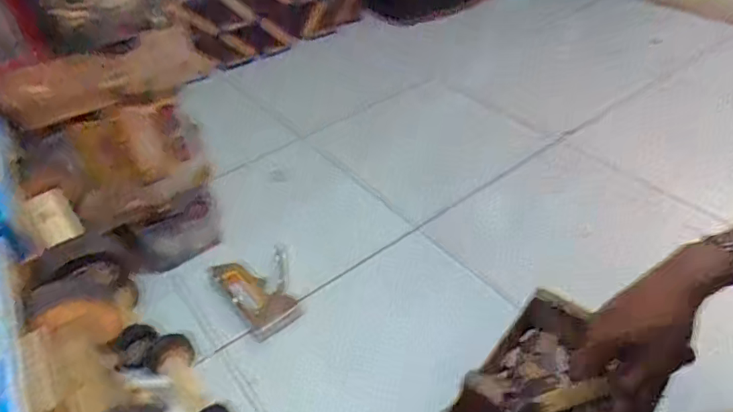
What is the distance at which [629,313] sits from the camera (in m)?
0.454

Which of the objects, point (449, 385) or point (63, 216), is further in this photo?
point (449, 385)

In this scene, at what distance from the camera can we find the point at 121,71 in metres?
0.663

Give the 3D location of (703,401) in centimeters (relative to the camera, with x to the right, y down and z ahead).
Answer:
(48.1, 28.0, 75.2)

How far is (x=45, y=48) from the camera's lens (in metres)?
0.607

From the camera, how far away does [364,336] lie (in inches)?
32.26

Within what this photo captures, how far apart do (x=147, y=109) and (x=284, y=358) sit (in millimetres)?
403

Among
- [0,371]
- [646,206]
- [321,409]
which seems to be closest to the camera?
[0,371]

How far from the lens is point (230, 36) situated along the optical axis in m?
1.342

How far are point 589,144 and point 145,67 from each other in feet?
3.106

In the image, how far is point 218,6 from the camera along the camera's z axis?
1282 mm

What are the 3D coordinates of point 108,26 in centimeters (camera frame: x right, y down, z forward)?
(-30.3, -21.1, 61.8)

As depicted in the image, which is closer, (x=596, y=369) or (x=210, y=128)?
(x=596, y=369)

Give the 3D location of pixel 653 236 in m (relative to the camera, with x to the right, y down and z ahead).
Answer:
(0.630, 0.066, 1.159)

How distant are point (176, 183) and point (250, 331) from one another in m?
0.254

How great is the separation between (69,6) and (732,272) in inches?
27.54

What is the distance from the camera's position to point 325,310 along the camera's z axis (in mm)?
826

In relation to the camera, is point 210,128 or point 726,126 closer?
point 726,126

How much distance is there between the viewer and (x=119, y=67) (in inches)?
25.95

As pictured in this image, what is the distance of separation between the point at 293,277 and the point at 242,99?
605mm

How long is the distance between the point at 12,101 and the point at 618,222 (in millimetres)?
1060

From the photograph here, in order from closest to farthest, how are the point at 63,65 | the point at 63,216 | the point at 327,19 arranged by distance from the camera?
1. the point at 63,216
2. the point at 63,65
3. the point at 327,19

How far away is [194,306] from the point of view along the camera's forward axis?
83.6 centimetres
